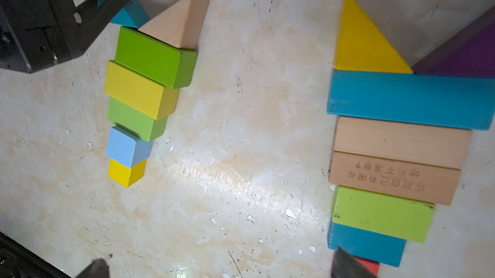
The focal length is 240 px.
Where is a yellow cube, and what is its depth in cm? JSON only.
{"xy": [151, 98], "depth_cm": 20.5}
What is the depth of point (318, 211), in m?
0.208
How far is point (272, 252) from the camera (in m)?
0.234
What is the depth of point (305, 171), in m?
0.205
